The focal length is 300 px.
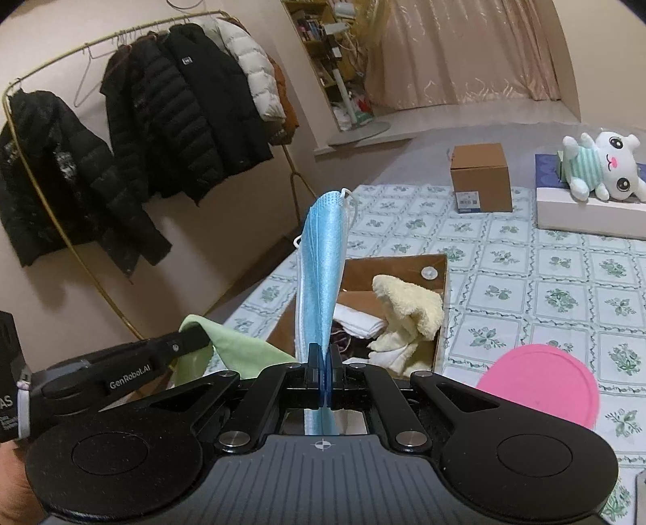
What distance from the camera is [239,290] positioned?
1.629 meters

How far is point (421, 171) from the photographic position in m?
0.814

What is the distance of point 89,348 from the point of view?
104.7 cm

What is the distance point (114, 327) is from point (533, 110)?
7.654 feet

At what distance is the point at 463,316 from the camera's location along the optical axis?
1.238 ft

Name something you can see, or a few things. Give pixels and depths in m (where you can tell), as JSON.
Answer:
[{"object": "closed brown box", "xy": [481, 178], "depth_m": 0.509}, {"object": "blue face mask", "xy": [323, 263], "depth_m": 0.159}, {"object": "flower-patterned bed cover", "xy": [525, 283], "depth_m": 0.372}, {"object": "pink round lid", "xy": [541, 384], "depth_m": 0.149}, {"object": "white plush toy", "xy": [602, 170]}, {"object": "yellow towel", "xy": [408, 311], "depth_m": 0.275}]

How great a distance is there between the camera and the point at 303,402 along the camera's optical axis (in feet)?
0.307

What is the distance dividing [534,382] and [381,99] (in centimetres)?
231.1

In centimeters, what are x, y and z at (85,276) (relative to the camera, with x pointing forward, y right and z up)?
(102.0, -102.4, 1.2)

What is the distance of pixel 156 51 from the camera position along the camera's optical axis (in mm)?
691

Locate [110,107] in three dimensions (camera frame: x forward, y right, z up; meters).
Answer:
(0.883, -0.889, 0.718)

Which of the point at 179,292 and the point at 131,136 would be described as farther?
the point at 179,292

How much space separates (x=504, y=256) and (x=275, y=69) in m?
1.103

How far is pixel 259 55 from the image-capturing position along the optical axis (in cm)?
88.5

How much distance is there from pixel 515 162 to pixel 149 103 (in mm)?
1154

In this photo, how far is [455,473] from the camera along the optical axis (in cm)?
4.3

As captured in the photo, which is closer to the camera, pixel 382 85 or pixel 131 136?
pixel 131 136

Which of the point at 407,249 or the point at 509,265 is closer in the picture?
the point at 509,265
